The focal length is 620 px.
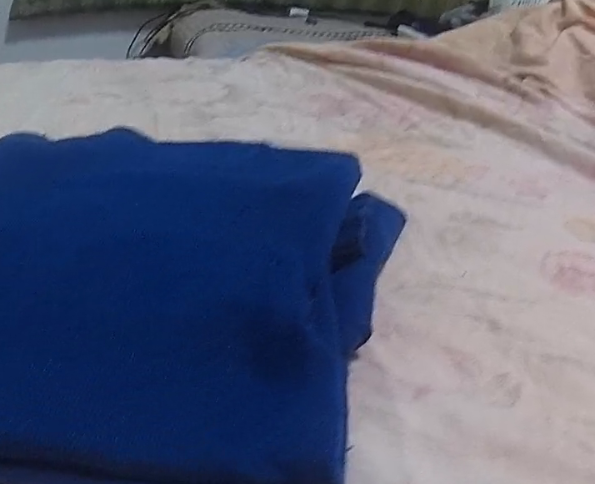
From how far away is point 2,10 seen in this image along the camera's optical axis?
1342 mm

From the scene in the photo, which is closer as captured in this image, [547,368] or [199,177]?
[547,368]

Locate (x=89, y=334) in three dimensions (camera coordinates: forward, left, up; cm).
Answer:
(21.8, 7.7, -3.3)

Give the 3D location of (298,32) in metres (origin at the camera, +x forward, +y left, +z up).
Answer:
(1.233, -0.016, 0.434)

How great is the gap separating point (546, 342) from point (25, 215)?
255 millimetres

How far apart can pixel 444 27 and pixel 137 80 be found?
0.797m

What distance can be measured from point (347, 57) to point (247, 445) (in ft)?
1.950

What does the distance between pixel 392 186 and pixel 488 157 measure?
121 mm

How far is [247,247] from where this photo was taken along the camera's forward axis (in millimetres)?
258

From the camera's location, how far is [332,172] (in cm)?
32.3

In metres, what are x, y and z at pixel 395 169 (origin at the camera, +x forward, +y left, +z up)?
(0.446, -0.072, 0.053)

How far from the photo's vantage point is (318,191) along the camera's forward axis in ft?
0.995

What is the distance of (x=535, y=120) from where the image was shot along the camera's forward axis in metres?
0.545

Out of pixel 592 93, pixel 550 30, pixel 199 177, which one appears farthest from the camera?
pixel 550 30

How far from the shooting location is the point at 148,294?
0.236 metres

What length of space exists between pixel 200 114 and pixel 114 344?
35.2 cm

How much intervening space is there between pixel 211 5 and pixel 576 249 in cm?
127.8

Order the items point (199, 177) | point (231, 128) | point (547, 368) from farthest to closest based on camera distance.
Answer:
point (231, 128)
point (199, 177)
point (547, 368)

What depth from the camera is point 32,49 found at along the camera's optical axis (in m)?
1.410

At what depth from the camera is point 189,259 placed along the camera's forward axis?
25.4 cm

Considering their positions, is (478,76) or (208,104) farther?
(478,76)

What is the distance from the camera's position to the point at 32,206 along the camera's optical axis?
0.923 ft

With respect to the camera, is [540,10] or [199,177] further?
[540,10]
